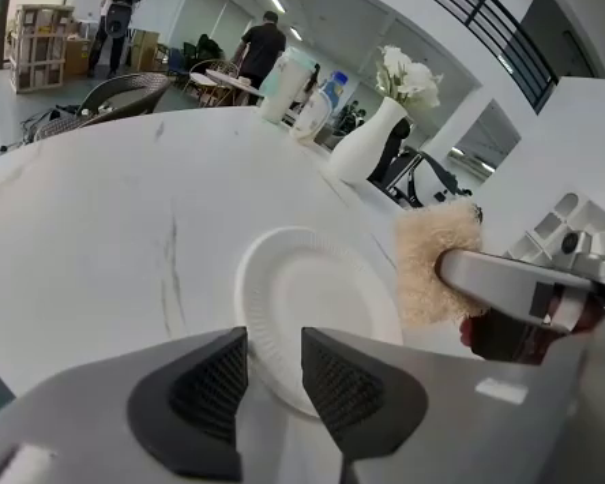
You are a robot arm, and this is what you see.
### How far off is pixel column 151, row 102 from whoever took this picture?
Roughly 48.3 cm.

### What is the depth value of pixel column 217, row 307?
11.6 cm, roughly.

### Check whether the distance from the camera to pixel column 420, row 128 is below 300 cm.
Nope.

